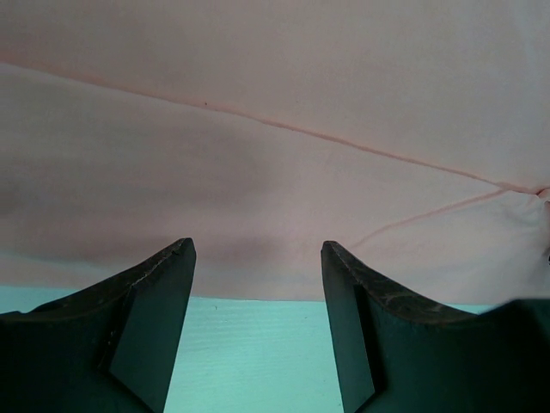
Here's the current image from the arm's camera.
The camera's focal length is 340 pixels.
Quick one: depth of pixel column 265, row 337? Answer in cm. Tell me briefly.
The camera is separated from pixel column 265, row 337 by 23.5 cm.
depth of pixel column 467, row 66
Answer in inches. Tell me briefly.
Pixel column 467, row 66 sits 7.6 in from the camera.
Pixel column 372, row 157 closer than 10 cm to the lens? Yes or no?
No
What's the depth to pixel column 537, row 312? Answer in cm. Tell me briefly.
The distance from the camera to pixel column 537, row 312 is 3.4 cm.
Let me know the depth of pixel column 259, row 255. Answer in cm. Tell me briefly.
The estimated depth of pixel column 259, row 255 from the camera is 20.2 cm.
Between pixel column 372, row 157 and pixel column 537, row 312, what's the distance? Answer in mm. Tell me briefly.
A string stretched from pixel column 372, row 157 to pixel column 537, row 312 would measure 172 mm.
